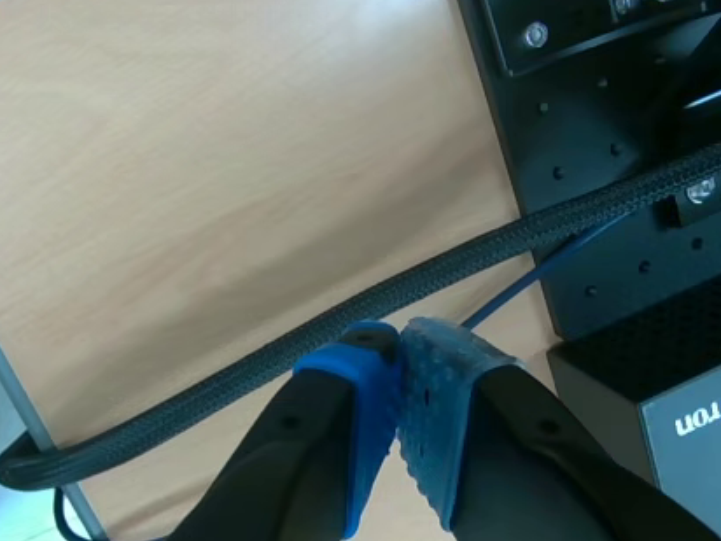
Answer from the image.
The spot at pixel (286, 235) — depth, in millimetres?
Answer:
311 mm
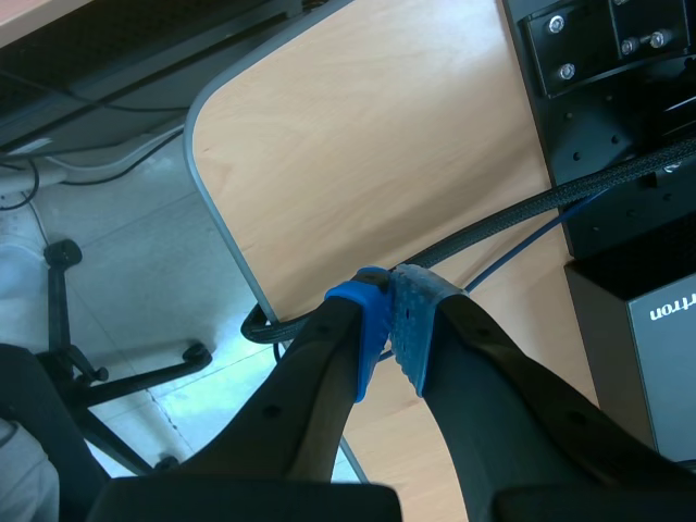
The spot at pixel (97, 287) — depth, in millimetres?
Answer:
1134 mm
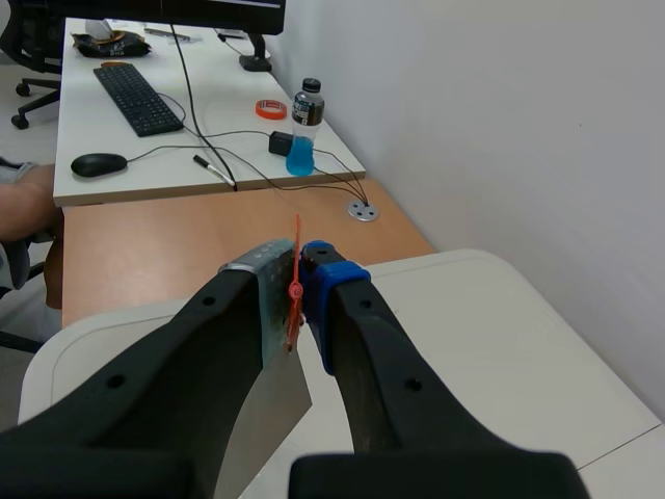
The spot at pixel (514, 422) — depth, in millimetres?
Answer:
377 mm
